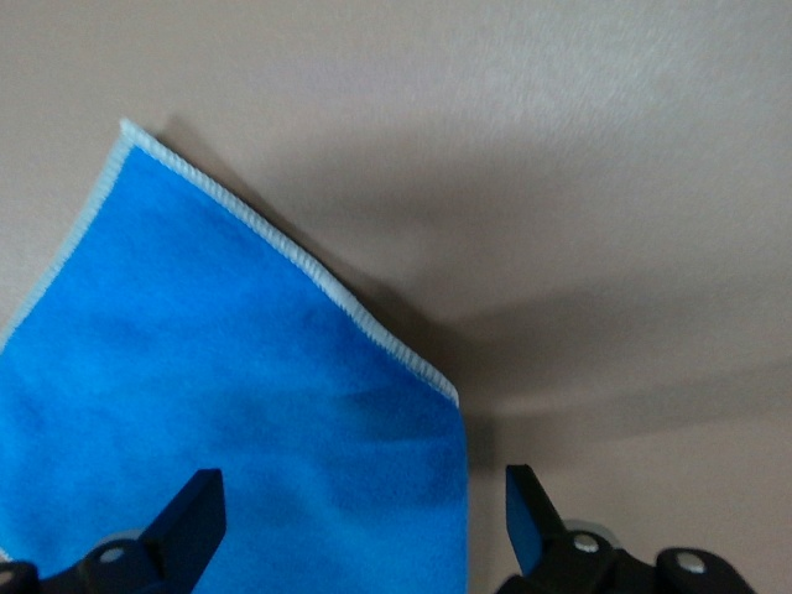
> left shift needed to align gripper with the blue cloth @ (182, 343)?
Yes.
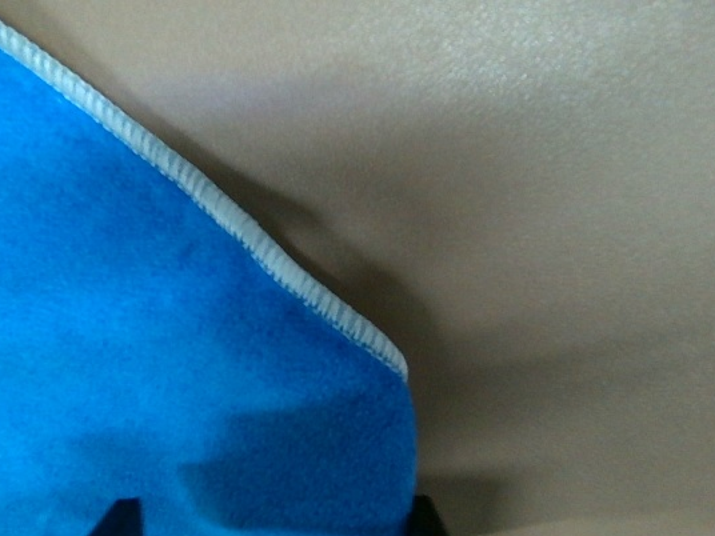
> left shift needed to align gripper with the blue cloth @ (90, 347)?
Yes.
